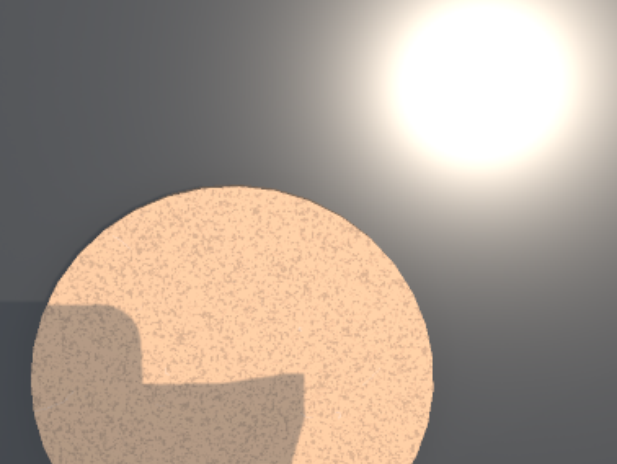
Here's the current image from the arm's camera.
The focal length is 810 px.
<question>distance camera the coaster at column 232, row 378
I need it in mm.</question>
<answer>209 millimeters</answer>
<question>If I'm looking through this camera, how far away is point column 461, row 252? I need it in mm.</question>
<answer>212 millimeters</answer>
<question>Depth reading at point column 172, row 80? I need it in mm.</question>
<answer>197 millimeters</answer>
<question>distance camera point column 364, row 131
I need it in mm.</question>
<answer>204 millimeters</answer>
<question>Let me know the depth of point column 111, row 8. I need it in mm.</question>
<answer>193 millimeters</answer>
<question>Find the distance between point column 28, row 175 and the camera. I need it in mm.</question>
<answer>199 millimeters</answer>
